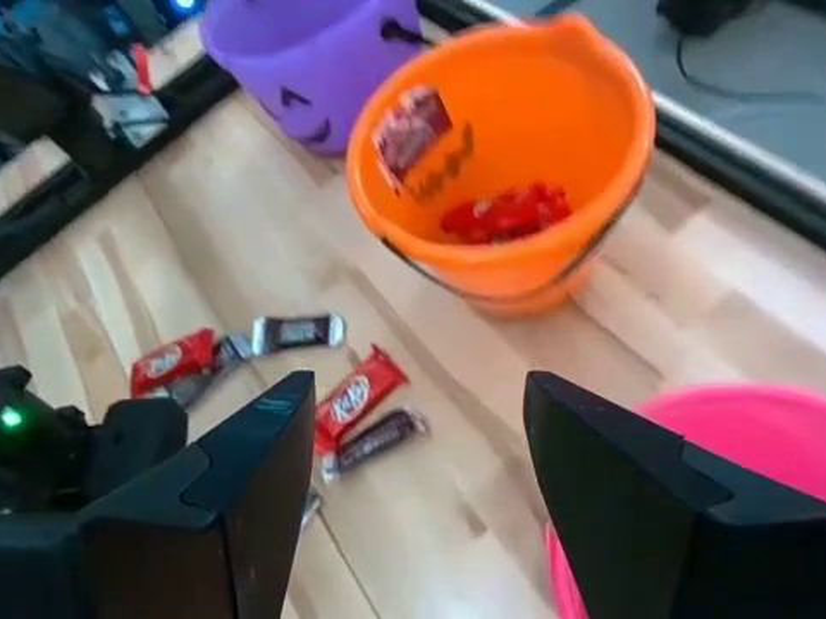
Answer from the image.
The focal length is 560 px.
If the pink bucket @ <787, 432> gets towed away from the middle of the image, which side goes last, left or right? Left.
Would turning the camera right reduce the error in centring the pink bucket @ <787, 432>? Yes.
